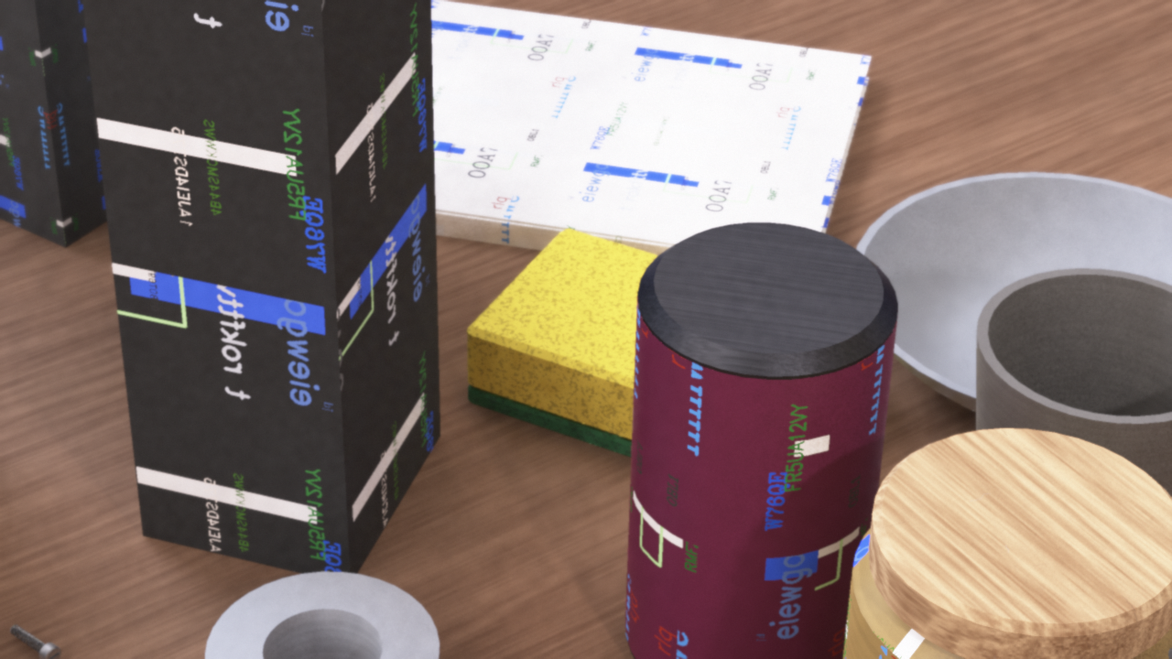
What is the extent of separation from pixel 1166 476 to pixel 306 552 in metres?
0.242

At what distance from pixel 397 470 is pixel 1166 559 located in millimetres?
262

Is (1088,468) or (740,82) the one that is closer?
(1088,468)

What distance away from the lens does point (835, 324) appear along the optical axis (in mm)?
621

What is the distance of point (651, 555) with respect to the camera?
663 millimetres

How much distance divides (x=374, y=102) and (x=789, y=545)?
15.8 cm

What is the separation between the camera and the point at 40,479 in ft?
2.487

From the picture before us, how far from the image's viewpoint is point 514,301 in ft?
2.580

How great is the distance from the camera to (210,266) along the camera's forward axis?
66.9cm

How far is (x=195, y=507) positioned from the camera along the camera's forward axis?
0.723m

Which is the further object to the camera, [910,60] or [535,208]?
[910,60]

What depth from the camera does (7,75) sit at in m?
0.828

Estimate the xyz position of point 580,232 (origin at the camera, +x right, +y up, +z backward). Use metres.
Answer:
(-0.002, 0.032, -0.819)

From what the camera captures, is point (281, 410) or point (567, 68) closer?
point (281, 410)

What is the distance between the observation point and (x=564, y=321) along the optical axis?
2.553 ft

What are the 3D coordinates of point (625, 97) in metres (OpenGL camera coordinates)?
(0.015, 0.085, -0.926)

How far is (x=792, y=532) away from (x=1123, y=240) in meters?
0.256
